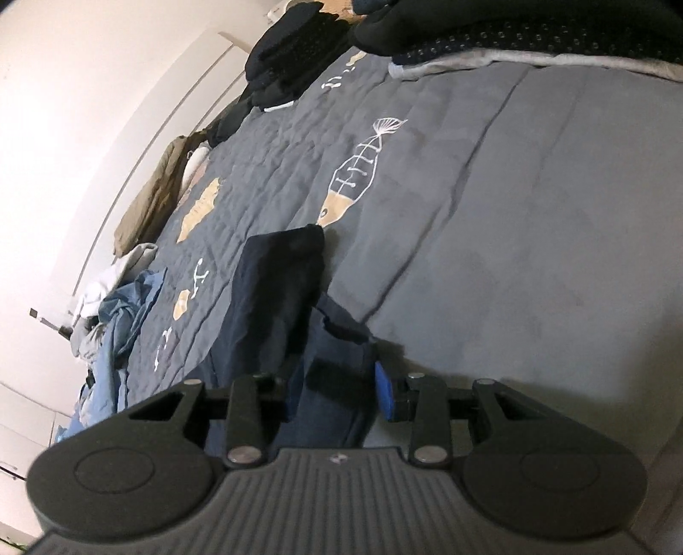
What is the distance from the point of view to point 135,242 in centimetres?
118.5

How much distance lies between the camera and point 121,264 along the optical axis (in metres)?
0.958

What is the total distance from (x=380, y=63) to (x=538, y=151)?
0.347m

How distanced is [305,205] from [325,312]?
164 millimetres

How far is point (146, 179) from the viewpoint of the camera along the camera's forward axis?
1379mm

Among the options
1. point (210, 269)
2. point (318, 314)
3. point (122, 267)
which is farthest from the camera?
point (122, 267)

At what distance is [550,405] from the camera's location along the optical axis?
95 mm

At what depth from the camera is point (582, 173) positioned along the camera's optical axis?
0.117 meters

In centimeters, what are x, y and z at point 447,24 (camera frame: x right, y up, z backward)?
(8.5, 20.7, -17.5)

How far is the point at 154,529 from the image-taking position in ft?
0.105

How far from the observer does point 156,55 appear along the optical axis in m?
1.157

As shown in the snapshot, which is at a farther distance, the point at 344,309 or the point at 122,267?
the point at 122,267

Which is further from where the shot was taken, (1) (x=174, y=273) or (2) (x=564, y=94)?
(1) (x=174, y=273)

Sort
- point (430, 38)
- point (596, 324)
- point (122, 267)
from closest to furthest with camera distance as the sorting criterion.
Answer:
point (596, 324)
point (430, 38)
point (122, 267)

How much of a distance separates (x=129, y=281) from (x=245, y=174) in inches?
28.46

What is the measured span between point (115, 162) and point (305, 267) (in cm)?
170.3

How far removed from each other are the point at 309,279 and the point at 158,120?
1678 millimetres

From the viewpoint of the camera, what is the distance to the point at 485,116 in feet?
0.592

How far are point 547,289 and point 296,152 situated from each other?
37.5 centimetres

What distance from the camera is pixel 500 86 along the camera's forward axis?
0.593ft

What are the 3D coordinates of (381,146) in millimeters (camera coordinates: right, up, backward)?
(38, 122, -256)

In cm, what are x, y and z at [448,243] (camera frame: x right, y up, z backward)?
(5.9, 2.3, -16.3)

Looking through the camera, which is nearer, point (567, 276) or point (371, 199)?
point (567, 276)
